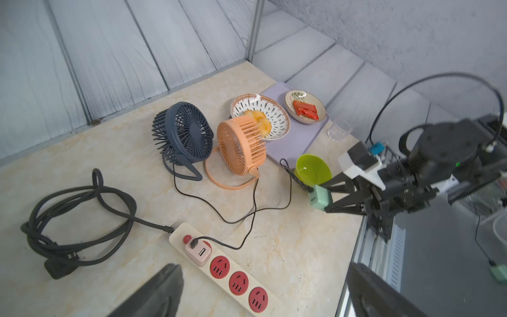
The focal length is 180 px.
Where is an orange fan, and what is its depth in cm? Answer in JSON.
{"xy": [242, 147], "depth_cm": 36.6}
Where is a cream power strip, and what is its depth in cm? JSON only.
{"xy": [220, 269], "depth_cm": 32.9}
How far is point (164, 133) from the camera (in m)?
0.358
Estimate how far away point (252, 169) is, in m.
0.399
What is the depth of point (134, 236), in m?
0.341
